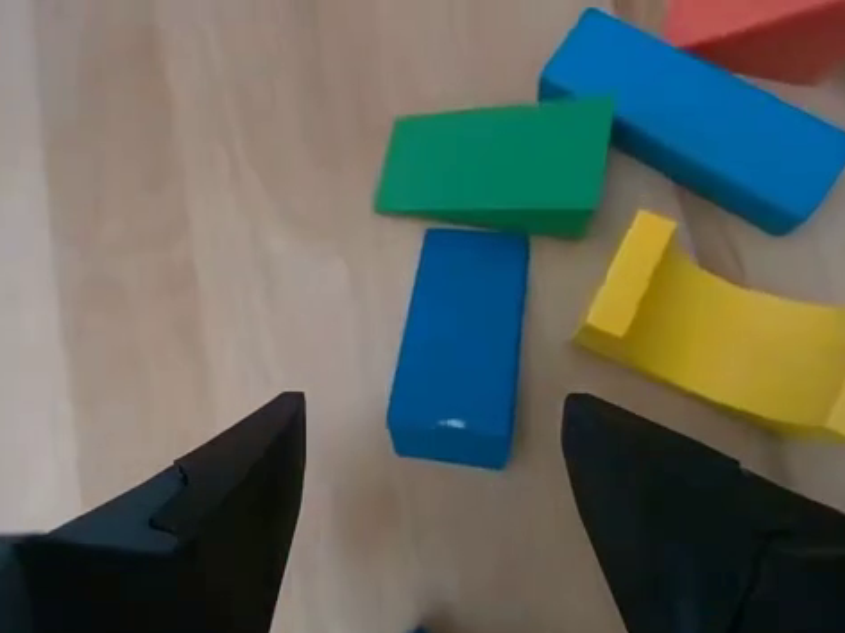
Input: With sorted(objs, key=lambda o: -o.x), would the red block near (x=785, y=42) appear before or after a detection at the image's centre column?
Output: before
Input: Which of the blue block near (x=733, y=142) or the red block near (x=785, y=42) sits with a smaller gap to the image's upper border?
Output: the red block
